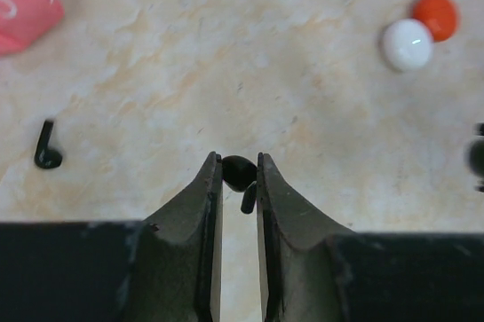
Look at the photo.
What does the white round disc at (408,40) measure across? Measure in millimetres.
48

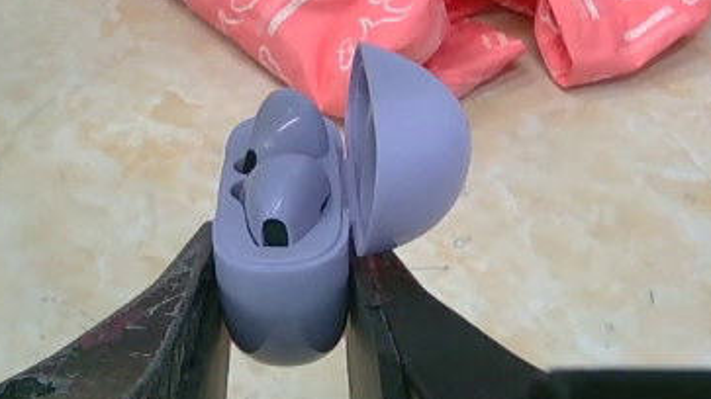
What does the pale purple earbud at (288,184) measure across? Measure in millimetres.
13

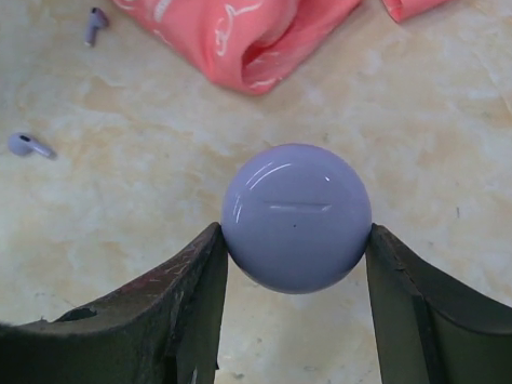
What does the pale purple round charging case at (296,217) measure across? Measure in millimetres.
46

